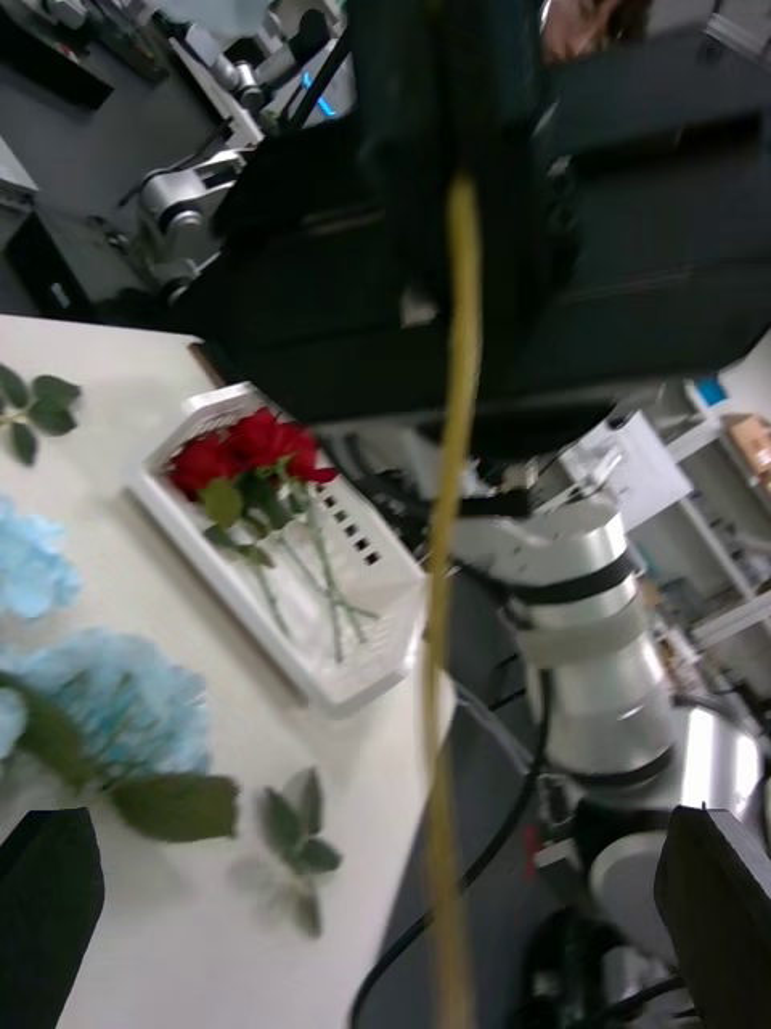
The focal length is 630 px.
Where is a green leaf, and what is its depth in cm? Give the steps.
Pixel: (172, 809)
Endpoints: (118, 807), (235, 807)
Apparent span = 235 − 118 = 117 px
Real span ≈ 8.2 cm
Distance from the camera = focal length × real span ÷ apparent span = 630 × 8.2 ÷ 117 = 44.2 cm
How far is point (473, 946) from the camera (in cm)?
188.0
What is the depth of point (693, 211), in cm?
11.9
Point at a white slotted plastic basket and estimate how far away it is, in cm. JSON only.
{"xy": [365, 558], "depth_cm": 88.9}
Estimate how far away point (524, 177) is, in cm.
8.4
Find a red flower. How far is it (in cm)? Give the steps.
Pixel: (199, 462)
Endpoints: (171, 482), (225, 450)
Apparent span = √((225 − 171)² + (482 − 450)²) = 63 px
Real span ≈ 7.0 cm
Distance from the camera = focal length × real span ÷ apparent span = 630 × 7.0 ÷ 63 = 70.0 cm
